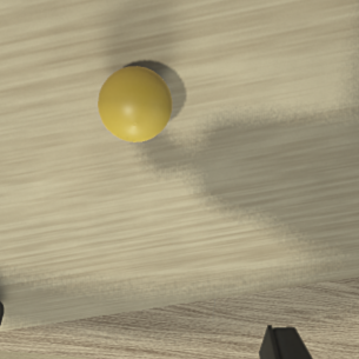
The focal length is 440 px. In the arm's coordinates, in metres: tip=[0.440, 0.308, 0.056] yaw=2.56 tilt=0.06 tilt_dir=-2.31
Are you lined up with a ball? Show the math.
Ball: pixel (134, 104)
Going straight down, the gripper lands at: (116, 105)
Offset right in the picture ≈ 0.010 m
Offset up in the picture ≈ 0.002 m
Picture right, in the arm's axes = (cos(yaw), sin(yaw)) = (cos(2.56), sin(2.56)) = (-0.836, 0.549)
Picture up, in the arm's axes = (-sin(yaw), cos(yaw)) = (-0.549, -0.836)
Move = offset right × picture right + offset up × picture up = 0.010 × (-0.836, 0.549) + 0.002 × (-0.549, -0.836) = (-0.009, 0.004) m
Goal = tip + move = (0.440, 0.308) + (-0.009, 0.004) = (0.431, 0.312) m
Length of the move = √((-0.009)² + 0.004²) = 0.010 m
Lined up (within 0.02 m)? 0.010 < 0.02, so yes
